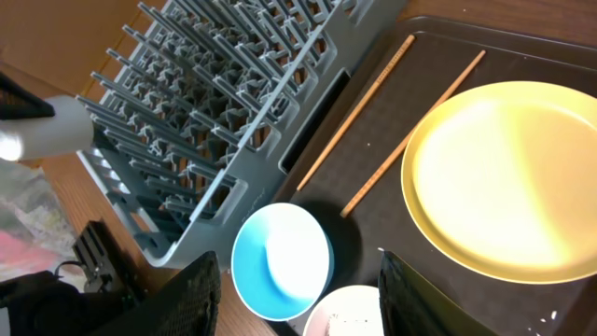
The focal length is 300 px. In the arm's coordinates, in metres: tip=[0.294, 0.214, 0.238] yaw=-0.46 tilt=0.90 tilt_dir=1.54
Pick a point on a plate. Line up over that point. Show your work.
Plate: at (500, 160)
Spot straight below the gripper: (413, 281)
Gap right in the picture ≈ 0.095 m
Gap up in the picture ≈ 0.110 m
Picture right, in the arm's axes = (cos(yaw), sin(yaw)) = (cos(-0.46), sin(-0.46)) = (0.896, -0.444)
Picture up, in the arm's axes = (-sin(yaw), cos(yaw)) = (0.444, 0.896)
Move = gap right * picture right + gap up * picture up = 0.095 * (0.896, -0.444) + 0.110 * (0.444, 0.896) = (0.134, 0.056) m
New position = tip + move = (0.294, 0.214) + (0.134, 0.056) = (0.428, 0.270) m
Distance to move = sqrt(0.134^2 + 0.056^2) = 0.145 m
Already lined up (within 0.02 m)? 0.145 >= 0.02, so no
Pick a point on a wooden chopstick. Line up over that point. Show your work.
Wooden chopstick: at (390, 160)
Spot straight below the gripper: (413, 281)
Gap right in the picture ≈ -0.008 m
Gap up in the picture ≈ 0.128 m
Picture right, in the arm's axes = (cos(yaw), sin(yaw)) = (cos(-0.46), sin(-0.46)) = (0.896, -0.444)
Picture up, in the arm's axes = (-sin(yaw), cos(yaw)) = (0.444, 0.896)
Move = gap right * picture right + gap up * picture up = -0.008 * (0.896, -0.444) + 0.128 * (0.444, 0.896) = (0.050, 0.118) m
New position = tip + move = (0.294, 0.214) + (0.050, 0.118) = (0.344, 0.332) m
Distance to move = sqrt(0.050^2 + 0.118^2) = 0.128 m
Already lined up (within 0.02 m)? 0.128 >= 0.02, so no
